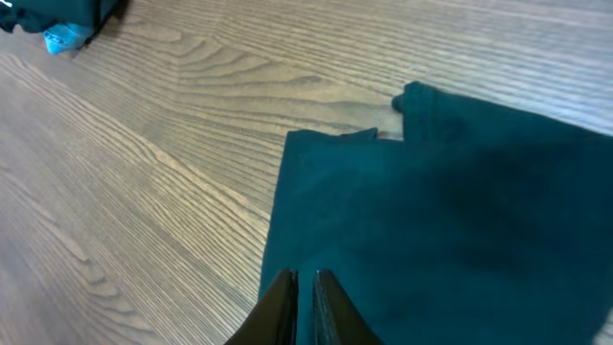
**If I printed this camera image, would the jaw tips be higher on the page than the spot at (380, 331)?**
Yes.

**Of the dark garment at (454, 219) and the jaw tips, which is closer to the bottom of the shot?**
The jaw tips are closer to the bottom edge than the dark garment at (454, 219).

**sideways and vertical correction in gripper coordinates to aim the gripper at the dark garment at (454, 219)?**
Shift 8.7 centimeters to the right and 3.0 centimeters down.

